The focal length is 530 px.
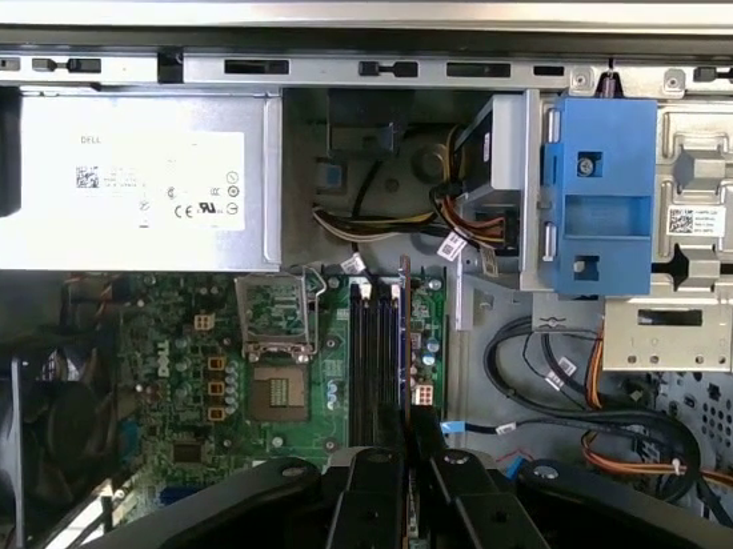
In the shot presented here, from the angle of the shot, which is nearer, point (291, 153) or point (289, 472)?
point (289, 472)

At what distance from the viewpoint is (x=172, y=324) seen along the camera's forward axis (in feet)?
1.243

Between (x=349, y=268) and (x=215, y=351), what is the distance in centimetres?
11.4

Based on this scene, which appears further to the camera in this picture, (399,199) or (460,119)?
(399,199)

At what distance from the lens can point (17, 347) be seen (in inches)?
10.11

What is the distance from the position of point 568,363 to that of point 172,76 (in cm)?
32.4

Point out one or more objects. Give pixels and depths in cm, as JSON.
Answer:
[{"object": "processor socket", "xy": [276, 384], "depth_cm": 38.0}]

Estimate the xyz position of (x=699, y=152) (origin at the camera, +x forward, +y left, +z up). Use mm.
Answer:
(224, -143, 53)

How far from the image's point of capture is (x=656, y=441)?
1.117 feet

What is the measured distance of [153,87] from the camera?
0.225m

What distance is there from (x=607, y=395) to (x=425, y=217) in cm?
17.9

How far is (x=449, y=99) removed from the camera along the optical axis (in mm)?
250

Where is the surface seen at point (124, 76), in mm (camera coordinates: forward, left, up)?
(219, 101, 83)

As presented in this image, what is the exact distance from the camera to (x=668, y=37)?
213 millimetres

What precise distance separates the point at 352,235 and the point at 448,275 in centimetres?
7.6

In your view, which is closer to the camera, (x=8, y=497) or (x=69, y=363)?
(x=8, y=497)

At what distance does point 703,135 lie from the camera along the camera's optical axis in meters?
0.226

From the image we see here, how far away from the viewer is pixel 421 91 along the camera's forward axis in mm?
227
